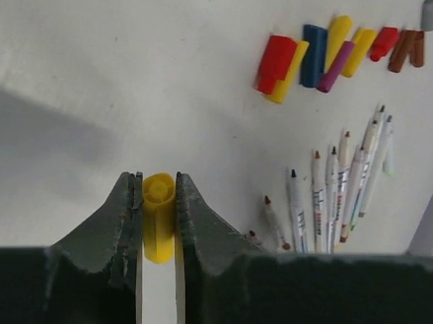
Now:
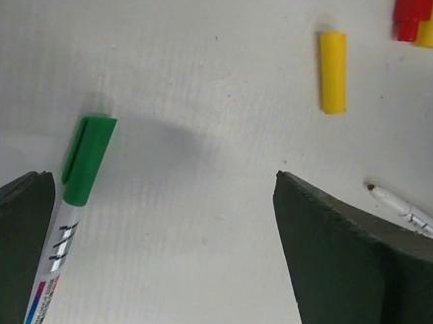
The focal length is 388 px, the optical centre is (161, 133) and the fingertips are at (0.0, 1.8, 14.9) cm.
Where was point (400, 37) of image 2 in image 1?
[259, 88]
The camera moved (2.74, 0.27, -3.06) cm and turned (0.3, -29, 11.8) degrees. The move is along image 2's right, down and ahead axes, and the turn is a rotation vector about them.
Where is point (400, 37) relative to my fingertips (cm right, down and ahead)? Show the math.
In image 1: (259, 88)
Lens distortion: small
With the camera's turn undone = (259, 88) rotated by (-0.3, 29, -11.8) degrees = (506, 26)
Parallax in x = 506 - 400 = 106 px
Pixels from centre = 506 - 161 = 345 px
Depth = (focal length × move right - pixels from centre × move ahead) / parallax = (388 × 2.74 - 345 × (-3.06)) / 106 = (1063.12 - (-1055.7)) / 106 = 2118.82 / 106 = 20.0 cm
Right of the camera ≈ 12.5 cm
Down from the camera ≈ -5.0 cm
Offset = (right, down, depth) - fingertips = (12.5, -5.0, 20.0) - (0.0, 1.8, 14.9) = (12.5, -6.8, 5.1) cm
Is that point where the fingertips would close? no
